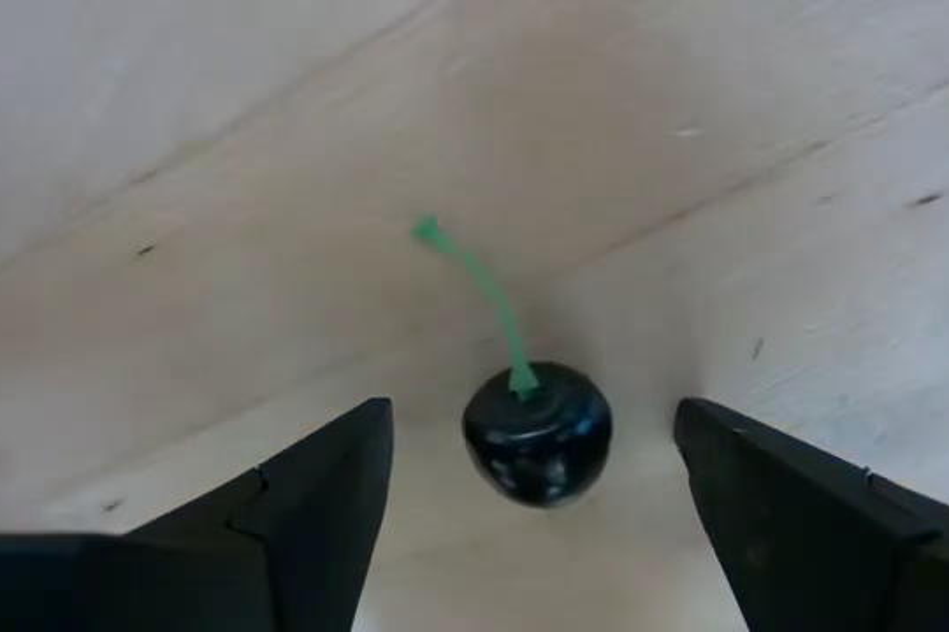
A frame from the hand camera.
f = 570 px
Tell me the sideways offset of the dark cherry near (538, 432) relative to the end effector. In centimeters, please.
right 0.2 cm
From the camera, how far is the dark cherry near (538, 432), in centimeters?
approx. 10.1 cm
